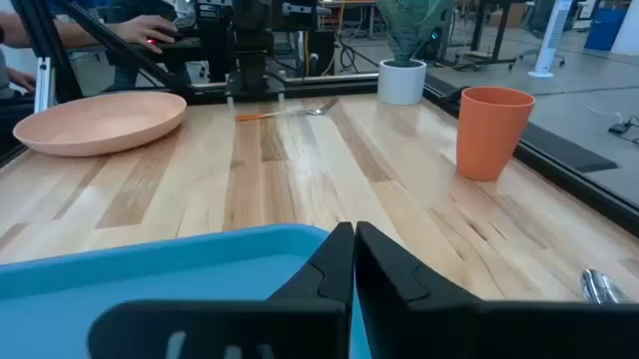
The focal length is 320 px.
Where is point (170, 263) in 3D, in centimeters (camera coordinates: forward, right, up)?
(28.4, -13.4, -7.1)

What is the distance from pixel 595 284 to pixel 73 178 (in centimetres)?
59.1

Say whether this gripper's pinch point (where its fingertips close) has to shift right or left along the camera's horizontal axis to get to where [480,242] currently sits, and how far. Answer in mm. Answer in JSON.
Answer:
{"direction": "right", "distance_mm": 145}

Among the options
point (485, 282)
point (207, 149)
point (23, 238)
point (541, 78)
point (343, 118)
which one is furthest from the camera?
point (541, 78)

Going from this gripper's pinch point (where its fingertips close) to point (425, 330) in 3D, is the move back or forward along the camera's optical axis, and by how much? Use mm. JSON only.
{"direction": "back", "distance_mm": 57}

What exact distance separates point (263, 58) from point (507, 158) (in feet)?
1.62

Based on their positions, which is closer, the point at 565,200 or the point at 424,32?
the point at 565,200

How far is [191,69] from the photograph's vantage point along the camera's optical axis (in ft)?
3.44

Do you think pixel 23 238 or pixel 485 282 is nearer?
pixel 485 282

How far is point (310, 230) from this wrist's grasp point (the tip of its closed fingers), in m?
0.19

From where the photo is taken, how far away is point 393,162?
0.46 m

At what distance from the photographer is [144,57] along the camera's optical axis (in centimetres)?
63.0

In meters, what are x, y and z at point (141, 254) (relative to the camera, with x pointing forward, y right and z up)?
(0.278, -0.156, -0.062)

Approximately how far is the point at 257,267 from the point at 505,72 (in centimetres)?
497.6

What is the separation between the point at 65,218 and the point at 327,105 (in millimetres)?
477

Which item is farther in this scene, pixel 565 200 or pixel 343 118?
pixel 343 118

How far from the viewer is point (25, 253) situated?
0.32 m

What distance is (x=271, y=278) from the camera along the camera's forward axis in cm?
27.7

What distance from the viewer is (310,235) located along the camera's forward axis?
0.29m

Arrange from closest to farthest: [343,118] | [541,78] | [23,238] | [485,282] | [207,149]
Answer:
[485,282]
[23,238]
[207,149]
[343,118]
[541,78]

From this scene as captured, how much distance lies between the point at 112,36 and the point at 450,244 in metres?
0.67

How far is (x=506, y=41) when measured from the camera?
5066mm

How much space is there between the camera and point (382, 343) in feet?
0.25

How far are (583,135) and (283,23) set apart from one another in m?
3.02

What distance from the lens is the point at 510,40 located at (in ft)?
16.61

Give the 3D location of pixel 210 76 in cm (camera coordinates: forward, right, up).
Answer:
(105.5, -36.6, 34.8)

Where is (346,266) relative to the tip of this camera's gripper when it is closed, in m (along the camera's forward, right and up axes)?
(-0.037, -0.005, 0.000)
